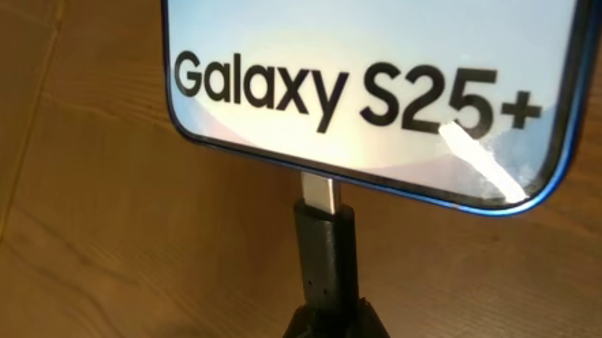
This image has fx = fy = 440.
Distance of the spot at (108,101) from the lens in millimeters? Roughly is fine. about 643 mm
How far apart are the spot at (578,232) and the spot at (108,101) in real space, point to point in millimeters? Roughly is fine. about 601 mm
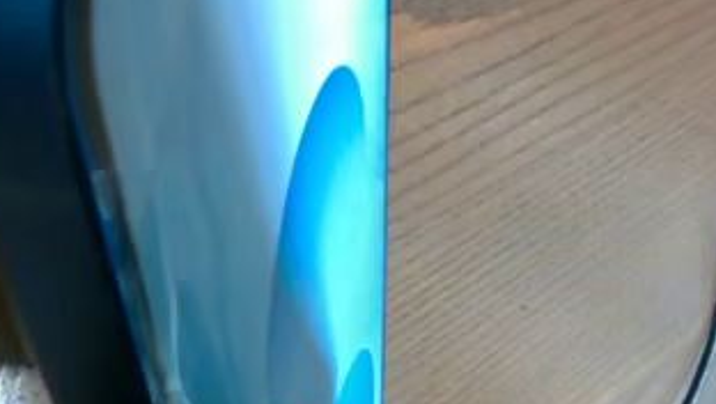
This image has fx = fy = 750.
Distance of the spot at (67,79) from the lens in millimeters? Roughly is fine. about 57 mm
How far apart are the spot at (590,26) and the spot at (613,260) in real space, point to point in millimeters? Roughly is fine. about 85 mm
